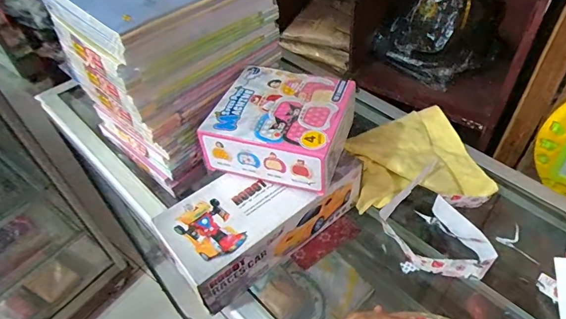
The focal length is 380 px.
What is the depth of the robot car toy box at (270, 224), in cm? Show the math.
Edges: (180, 271), (352, 156)
Physical size ~ 23.5 cm
Size in the image = sqrt((352 - 180)**2 + (271 - 156)**2) = 207 px
Distance from the camera = focal length * physical size / size in the image = 380 * 23.5 / 207 = 43.1 cm
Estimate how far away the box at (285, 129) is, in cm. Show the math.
Edges: (202, 121), (342, 152)
Physical size ~ 16.5 cm
Size in the image = sqrt((342 - 202)**2 + (152 - 121)**2) = 143 px
Distance from the camera = focal length * physical size / size in the image = 380 * 16.5 / 143 = 43.8 cm
